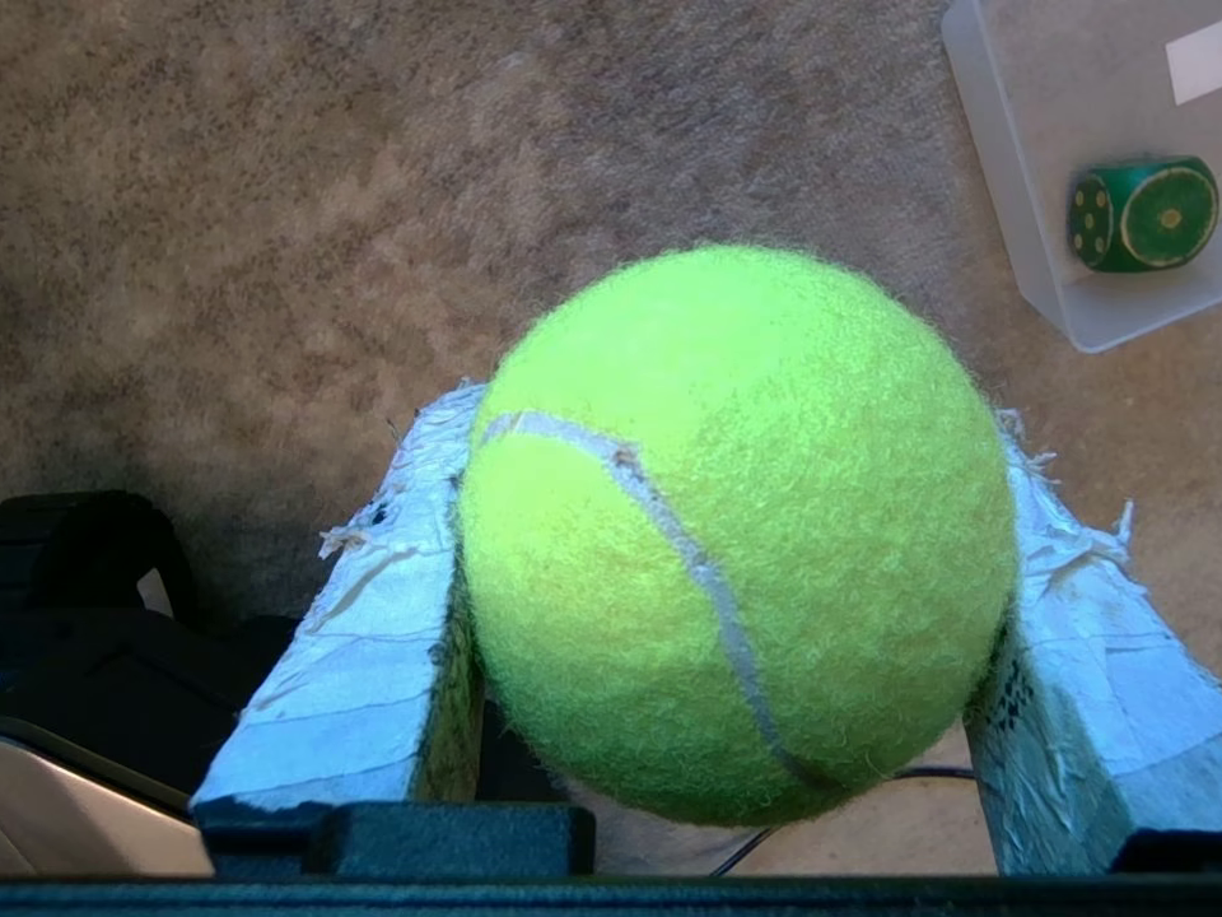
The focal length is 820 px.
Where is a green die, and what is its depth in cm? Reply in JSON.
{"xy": [1143, 208], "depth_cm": 38.1}
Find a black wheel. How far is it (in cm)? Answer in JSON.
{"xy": [57, 549], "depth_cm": 40.4}
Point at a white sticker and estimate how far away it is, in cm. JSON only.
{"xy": [1212, 59], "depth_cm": 40.4}
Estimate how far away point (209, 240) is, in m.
0.442
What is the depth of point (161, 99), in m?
0.419
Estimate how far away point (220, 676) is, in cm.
33.4
